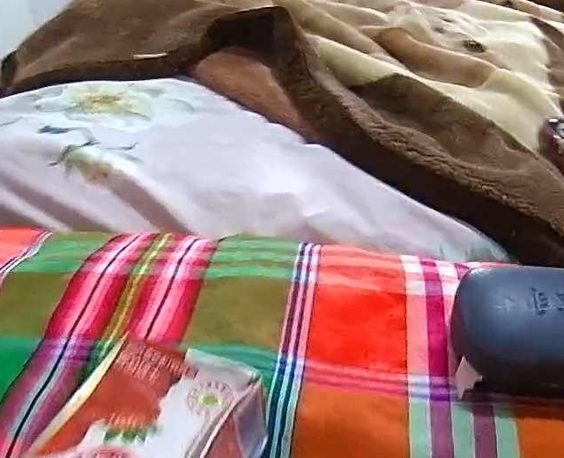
From where this photo was taken, how far away is the brown blanket @ (x=495, y=50)?

~77.0 centimetres

Can you tell me whether the pillow @ (x=169, y=165) or pixel (x=14, y=320) is closer to the camera?

Pixel (x=14, y=320)

What's the straight distance from the brown blanket @ (x=495, y=50) over to the pillow @ (x=169, y=165)?

~57.0 centimetres

Pixel (x=322, y=380) — depth?

~18.6 centimetres

